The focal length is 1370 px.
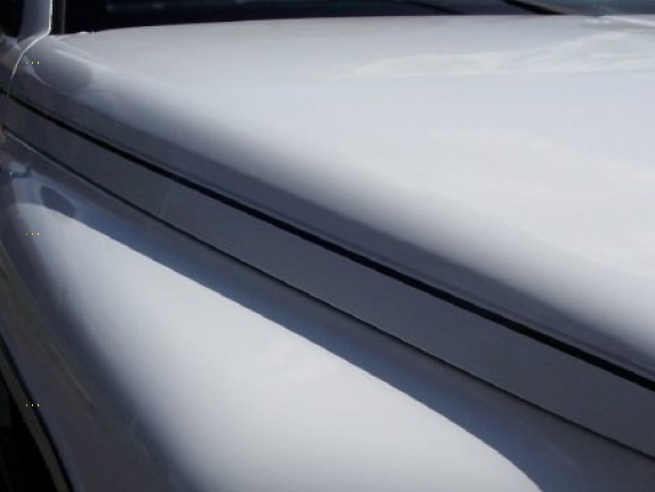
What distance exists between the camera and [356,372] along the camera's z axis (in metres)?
1.50

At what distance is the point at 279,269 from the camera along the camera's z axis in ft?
5.54

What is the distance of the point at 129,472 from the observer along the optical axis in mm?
1445

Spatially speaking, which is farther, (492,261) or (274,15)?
(274,15)

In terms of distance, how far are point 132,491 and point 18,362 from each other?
1.94ft

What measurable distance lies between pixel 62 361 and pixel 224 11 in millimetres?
1063

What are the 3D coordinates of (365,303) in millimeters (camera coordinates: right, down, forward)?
(44, 66, 1578)

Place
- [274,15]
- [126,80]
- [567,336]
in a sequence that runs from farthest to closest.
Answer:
1. [274,15]
2. [126,80]
3. [567,336]

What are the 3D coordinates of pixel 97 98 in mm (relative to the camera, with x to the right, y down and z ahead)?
(-360, -230, 2163)

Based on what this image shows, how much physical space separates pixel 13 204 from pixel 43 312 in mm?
467

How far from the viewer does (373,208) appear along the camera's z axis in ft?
5.25

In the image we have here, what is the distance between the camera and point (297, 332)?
1.58 meters

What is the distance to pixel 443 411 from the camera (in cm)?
143

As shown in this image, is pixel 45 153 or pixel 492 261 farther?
pixel 45 153

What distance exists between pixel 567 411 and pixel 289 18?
1.37 metres

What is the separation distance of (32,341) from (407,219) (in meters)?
0.61

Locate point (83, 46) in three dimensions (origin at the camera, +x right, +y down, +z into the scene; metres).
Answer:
(-0.42, -0.35, 2.40)

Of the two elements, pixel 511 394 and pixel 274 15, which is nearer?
pixel 511 394

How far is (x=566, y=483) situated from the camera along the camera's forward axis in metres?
1.33

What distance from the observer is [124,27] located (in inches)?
98.9

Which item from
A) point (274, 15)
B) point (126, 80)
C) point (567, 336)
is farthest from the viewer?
point (274, 15)

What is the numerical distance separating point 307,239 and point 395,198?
135 millimetres

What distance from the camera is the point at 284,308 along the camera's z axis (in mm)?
1634
